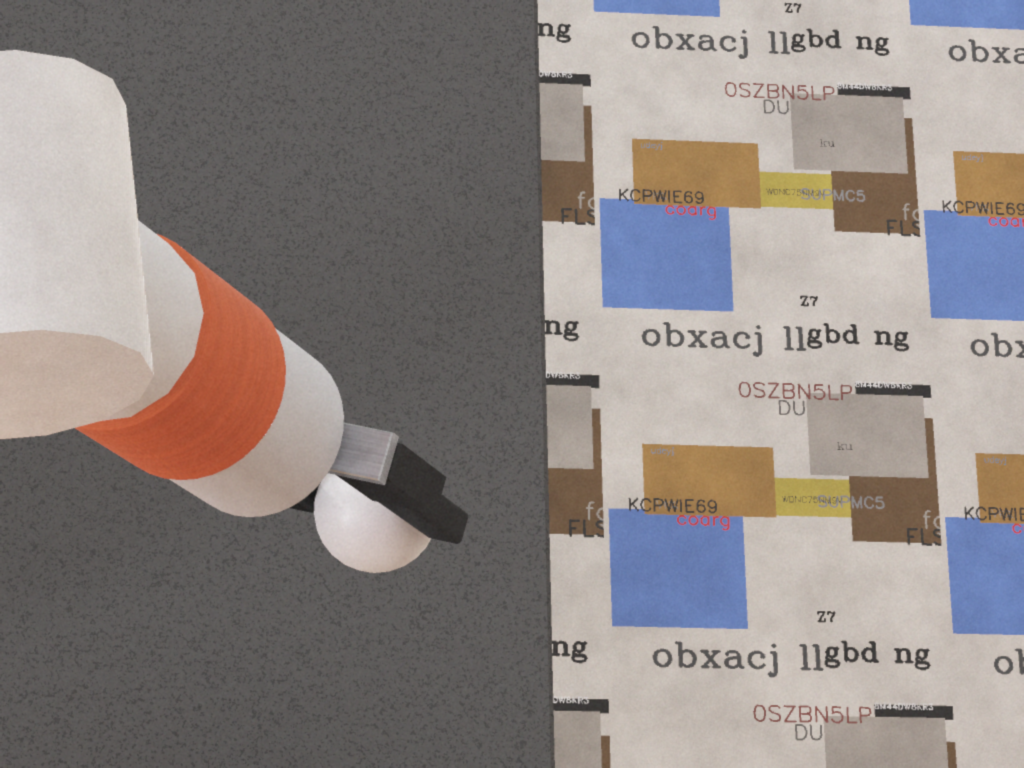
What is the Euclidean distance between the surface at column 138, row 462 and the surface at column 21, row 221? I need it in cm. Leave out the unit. 14.6
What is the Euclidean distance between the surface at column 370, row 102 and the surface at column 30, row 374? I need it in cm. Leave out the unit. 54.5
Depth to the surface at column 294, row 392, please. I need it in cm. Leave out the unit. 105.2
